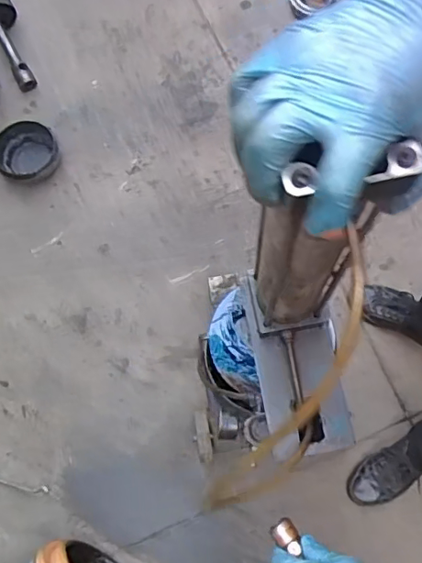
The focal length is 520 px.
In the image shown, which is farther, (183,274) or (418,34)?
(183,274)

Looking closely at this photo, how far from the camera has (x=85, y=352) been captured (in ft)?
4.053

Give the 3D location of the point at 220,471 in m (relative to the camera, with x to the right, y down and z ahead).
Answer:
(0.021, 0.411, 1.133)

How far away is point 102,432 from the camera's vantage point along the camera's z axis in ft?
3.831

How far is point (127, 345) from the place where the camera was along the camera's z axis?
4.073 feet

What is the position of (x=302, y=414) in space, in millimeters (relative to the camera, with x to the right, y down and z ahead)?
(98, 143, 556)

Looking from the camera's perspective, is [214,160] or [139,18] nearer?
[214,160]

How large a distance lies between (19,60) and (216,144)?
580 millimetres

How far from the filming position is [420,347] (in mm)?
1201

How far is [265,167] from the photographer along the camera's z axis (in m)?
0.262

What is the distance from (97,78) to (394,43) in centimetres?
134.5

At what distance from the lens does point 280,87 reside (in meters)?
0.257

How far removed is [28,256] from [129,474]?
580 millimetres

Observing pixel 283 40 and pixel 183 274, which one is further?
pixel 183 274

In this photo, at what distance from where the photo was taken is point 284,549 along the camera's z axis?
51.3 cm

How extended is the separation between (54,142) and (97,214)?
24.6cm

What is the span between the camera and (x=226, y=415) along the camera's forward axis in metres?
0.667

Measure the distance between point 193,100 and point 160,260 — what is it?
1.439 ft

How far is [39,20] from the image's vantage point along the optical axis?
148.9 centimetres

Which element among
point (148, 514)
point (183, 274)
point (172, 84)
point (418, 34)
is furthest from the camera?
point (172, 84)

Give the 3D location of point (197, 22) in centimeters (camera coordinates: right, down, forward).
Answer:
(-3.7, -74.2, 150.0)

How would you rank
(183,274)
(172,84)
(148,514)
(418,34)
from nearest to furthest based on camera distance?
(418,34)
(148,514)
(183,274)
(172,84)

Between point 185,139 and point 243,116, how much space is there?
1.135 meters
